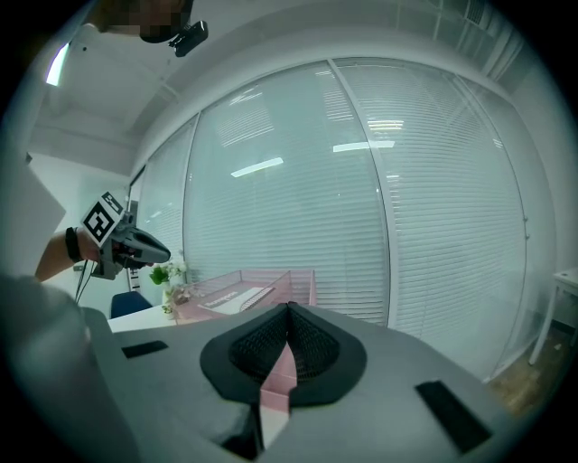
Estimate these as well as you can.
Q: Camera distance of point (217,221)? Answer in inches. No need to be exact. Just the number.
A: 26
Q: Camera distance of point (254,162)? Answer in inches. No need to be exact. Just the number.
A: 24
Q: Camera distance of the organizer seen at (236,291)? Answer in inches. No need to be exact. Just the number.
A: 16
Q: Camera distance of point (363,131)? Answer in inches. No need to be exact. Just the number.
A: 18
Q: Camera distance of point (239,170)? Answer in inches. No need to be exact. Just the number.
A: 25
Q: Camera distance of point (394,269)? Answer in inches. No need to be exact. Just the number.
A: 16
